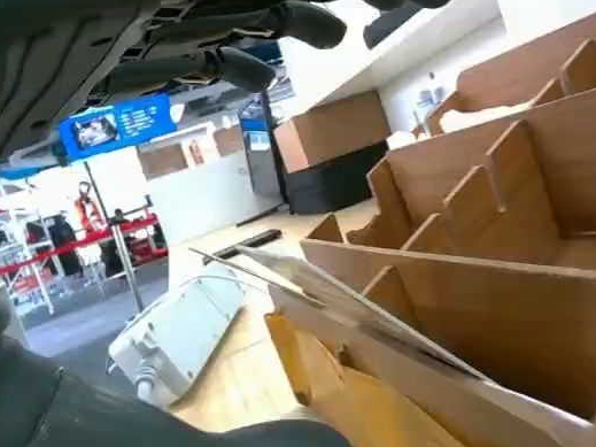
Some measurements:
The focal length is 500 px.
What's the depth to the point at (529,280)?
105 millimeters, roughly.
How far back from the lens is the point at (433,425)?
122 millimeters from the camera.
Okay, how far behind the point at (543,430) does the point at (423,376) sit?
About 37 millimeters.
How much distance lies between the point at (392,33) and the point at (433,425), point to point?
I'd say 630 millimeters.
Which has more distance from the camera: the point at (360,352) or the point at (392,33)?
The point at (392,33) is deeper.
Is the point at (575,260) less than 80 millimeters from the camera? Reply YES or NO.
NO.
